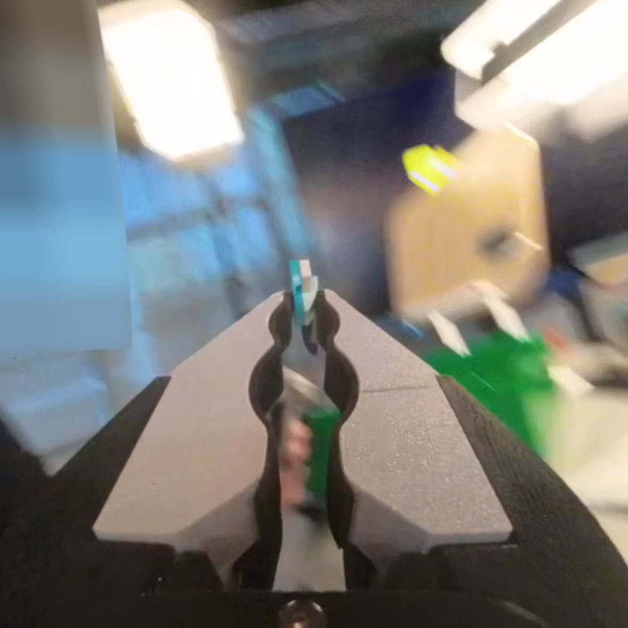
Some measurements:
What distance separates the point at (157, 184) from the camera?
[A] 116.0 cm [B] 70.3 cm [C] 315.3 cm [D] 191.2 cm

C

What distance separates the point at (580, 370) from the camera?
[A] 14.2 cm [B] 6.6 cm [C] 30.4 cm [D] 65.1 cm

D

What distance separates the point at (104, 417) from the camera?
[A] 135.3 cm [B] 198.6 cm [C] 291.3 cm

C

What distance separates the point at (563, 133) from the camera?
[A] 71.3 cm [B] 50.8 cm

A

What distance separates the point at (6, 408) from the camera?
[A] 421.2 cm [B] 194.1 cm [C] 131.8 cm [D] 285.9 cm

D

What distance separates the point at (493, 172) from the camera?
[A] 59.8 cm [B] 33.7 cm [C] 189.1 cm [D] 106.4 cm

A

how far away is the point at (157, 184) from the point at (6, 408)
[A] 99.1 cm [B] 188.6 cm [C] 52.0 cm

B

